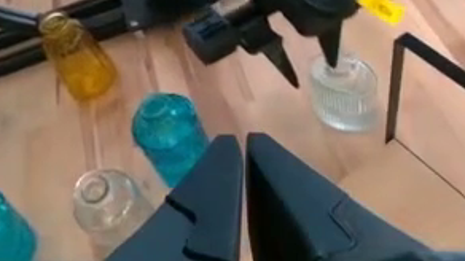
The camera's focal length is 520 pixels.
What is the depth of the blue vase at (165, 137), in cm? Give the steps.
Real size ≈ 5.9 cm
Endpoints: (145, 152), (197, 115)
Size in the image = sqrt((197 - 145)^2 + (152 - 115)^2) = 64 px
Depth = focal length * real size / size in the image = 520 * 5.9 / 64 = 47.9 cm
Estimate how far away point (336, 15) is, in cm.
38.2
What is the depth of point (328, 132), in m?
0.524
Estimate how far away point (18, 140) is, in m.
0.625
